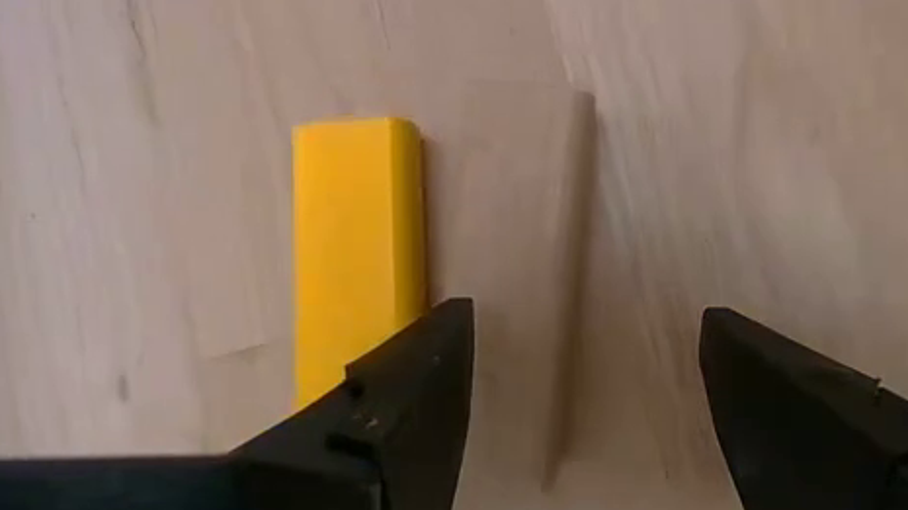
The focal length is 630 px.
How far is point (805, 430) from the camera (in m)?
0.07
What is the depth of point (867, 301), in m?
0.12
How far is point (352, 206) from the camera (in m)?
0.12
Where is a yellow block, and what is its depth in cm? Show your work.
Position in the image: (356, 249)
Edge pixels: (293, 263), (426, 263)
Apparent size = 426 - 293 = 133 px
Real size: about 2.5 cm
Depth = focal length * real size / apparent size = 630 * 2.5 / 133 = 11.8 cm
